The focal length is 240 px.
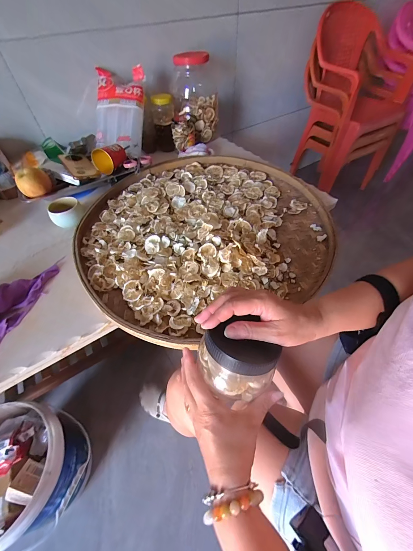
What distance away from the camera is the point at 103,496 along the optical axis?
0.697m

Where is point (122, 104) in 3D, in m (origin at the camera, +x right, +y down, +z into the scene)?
(-0.274, -0.560, 0.780)

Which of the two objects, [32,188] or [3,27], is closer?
[32,188]

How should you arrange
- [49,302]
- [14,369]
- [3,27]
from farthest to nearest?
[3,27]
[49,302]
[14,369]

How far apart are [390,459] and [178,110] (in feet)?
3.692

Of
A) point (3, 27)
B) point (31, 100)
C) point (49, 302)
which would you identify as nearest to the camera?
point (49, 302)

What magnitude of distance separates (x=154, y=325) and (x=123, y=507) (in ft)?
2.028

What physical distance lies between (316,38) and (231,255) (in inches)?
51.55

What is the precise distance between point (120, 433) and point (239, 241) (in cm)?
71.8

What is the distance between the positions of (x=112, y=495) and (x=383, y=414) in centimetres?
86.1

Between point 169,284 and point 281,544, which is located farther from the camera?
point 169,284

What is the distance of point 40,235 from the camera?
2.194 ft

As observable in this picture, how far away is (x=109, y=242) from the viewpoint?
0.607 metres

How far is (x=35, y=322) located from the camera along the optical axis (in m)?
0.496

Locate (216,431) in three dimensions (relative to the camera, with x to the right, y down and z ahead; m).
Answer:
(0.012, 0.180, 0.277)

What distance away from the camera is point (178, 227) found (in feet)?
2.052

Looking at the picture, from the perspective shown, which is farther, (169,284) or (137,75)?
(137,75)

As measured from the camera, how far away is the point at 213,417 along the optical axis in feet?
0.935

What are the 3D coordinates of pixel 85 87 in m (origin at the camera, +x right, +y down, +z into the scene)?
(-0.436, -0.681, 0.863)

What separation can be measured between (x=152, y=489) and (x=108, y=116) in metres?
1.194

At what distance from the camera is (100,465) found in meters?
0.736

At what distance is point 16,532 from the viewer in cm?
47.9

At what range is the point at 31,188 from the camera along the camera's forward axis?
2.156ft
